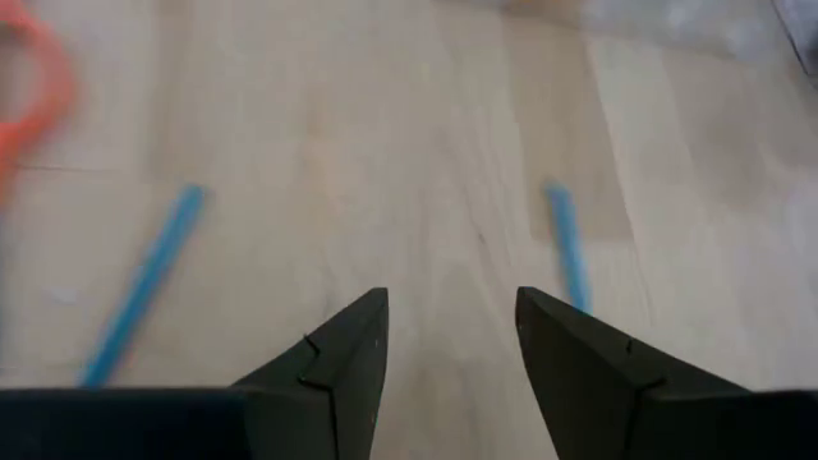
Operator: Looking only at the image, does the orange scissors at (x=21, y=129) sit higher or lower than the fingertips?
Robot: Higher.
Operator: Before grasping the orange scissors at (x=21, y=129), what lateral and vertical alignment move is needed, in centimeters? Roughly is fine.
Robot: left 14, up 4
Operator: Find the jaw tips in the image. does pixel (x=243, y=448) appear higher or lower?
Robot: Lower.
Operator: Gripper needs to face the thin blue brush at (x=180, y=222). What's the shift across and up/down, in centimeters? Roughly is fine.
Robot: left 9, up 1
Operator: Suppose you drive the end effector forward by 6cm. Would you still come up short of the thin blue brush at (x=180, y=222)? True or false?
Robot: False.
